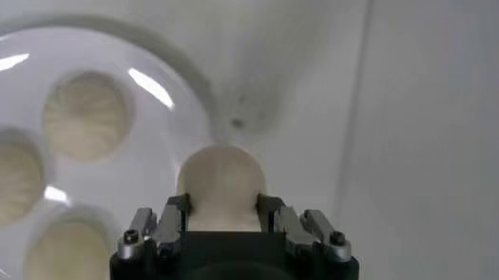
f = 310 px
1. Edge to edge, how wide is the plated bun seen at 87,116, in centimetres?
8.9
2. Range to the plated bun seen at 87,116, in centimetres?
32.5
